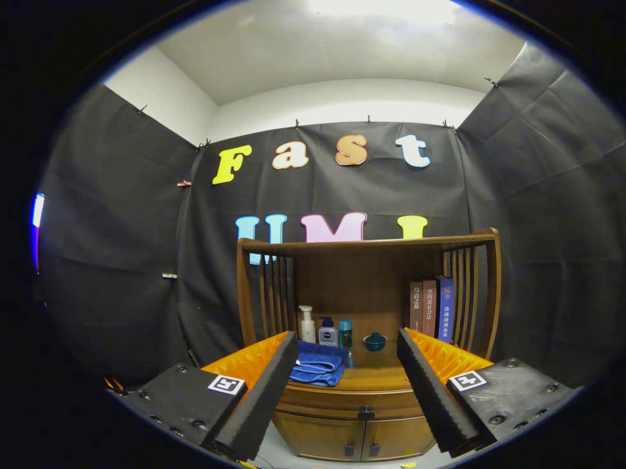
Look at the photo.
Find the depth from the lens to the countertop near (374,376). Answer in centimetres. 46.4 cm
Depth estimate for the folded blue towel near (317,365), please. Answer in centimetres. 48.0 cm
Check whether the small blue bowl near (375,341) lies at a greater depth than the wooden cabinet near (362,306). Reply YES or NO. NO
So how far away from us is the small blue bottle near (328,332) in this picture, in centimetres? 68.6 cm
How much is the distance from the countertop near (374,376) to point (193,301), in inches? 59.6 in
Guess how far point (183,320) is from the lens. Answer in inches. 55.3 in
